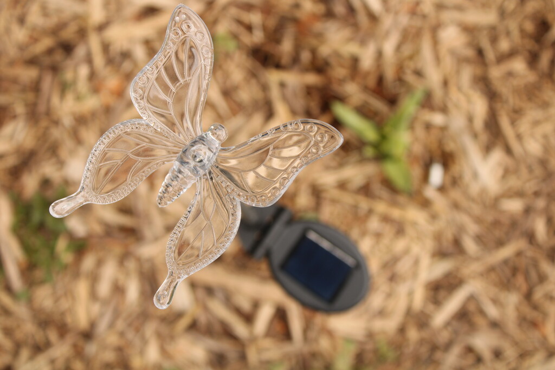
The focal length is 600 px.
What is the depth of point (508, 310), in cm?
39.1
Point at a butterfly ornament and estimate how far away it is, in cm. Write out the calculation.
Position in the image: (194, 154)
Opposite edges: (176, 7), (216, 258)
Size in the image = √((216 − 176)² + (258 − 7)²) = 254 px
Actual size ≈ 9.7 cm
Depth = focal length × actual size / size in the image = 600 × 9.7 / 254 = 22.9 cm
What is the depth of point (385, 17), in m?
0.39
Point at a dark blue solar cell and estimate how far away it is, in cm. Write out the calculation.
Position in the image: (316, 268)
Opposite edges: (292, 251), (341, 285)
Size in the image = √((341 − 292)² + (285 − 251)²) = 60 px
Actual size ≈ 3.4 cm
Depth = focal length × actual size / size in the image = 600 × 3.4 / 60 = 34.0 cm
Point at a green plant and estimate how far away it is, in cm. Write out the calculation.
Position in the image: (386, 137)
Opposite edges: (338, 101), (411, 190)
Size in the image = √((411 − 338)² + (190 − 101)²) = 115 px
Actual size ≈ 7.2 cm
Depth = focal length × actual size / size in the image = 600 × 7.2 / 115 = 37.6 cm
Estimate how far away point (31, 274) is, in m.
0.39
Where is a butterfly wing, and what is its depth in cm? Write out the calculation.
Position in the image: (200, 234)
Opposite edges: (159, 307), (225, 189)
Size in the image = √((225 − 159)² + (307 − 189)²) = 135 px
Actual size ≈ 5.2 cm
Depth = focal length × actual size / size in the image = 600 × 5.2 / 135 = 23.1 cm
